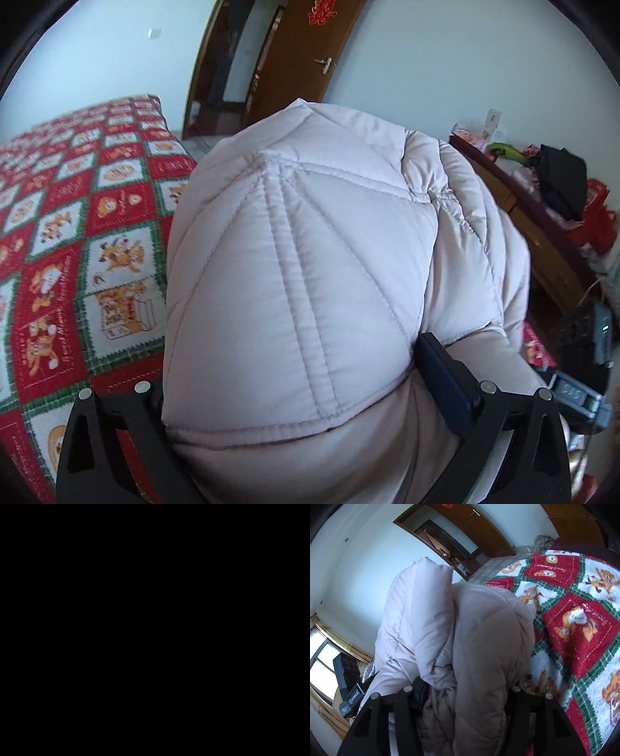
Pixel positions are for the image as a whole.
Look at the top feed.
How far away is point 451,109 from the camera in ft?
3.267

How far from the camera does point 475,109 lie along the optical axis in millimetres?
879

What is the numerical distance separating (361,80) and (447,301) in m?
1.818

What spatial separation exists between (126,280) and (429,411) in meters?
0.227

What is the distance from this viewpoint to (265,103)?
184.2cm

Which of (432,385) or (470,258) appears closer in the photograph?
(432,385)

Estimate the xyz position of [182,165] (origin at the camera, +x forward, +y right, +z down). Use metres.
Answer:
(0.313, -0.203, -0.159)

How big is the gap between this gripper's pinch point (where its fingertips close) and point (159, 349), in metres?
0.109

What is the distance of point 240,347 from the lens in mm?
61

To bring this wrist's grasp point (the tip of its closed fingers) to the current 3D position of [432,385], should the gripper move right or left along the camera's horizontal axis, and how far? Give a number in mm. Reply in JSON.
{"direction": "right", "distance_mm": 49}

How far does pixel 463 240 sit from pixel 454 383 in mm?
86

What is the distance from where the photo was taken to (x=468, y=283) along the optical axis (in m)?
0.109

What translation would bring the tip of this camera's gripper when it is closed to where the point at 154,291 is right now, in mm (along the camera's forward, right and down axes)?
(33, -129, -14)

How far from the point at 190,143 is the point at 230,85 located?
1015 millimetres

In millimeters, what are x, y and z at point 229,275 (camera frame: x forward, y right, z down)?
(68, -24, 3)

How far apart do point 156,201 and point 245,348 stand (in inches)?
10.40

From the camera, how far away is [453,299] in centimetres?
10.7

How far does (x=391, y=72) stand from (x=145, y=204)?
1676 millimetres

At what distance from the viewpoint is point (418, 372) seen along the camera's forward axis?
0.091 m

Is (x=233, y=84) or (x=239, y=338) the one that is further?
(x=233, y=84)

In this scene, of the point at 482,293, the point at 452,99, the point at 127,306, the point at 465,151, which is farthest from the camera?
the point at 452,99

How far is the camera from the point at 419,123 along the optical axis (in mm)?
1183

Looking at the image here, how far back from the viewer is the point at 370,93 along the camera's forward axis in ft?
4.283

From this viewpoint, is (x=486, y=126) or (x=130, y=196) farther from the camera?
(x=486, y=126)

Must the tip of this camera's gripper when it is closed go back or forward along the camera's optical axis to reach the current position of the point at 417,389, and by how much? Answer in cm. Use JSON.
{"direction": "back", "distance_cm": 4.8}

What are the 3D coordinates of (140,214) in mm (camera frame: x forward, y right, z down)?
(214, -194, -59)

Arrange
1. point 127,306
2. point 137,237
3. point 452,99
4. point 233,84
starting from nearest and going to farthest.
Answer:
1. point 127,306
2. point 137,237
3. point 452,99
4. point 233,84
